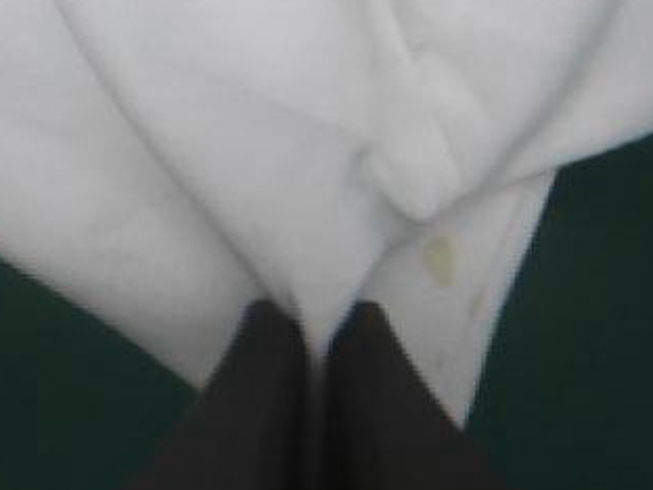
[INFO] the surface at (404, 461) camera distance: 9 centimeters
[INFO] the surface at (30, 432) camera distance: 23 centimeters
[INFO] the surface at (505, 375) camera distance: 19 centimeters
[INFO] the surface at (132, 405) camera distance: 22 centimeters
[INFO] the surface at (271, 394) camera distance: 10 centimeters
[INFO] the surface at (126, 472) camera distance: 23 centimeters
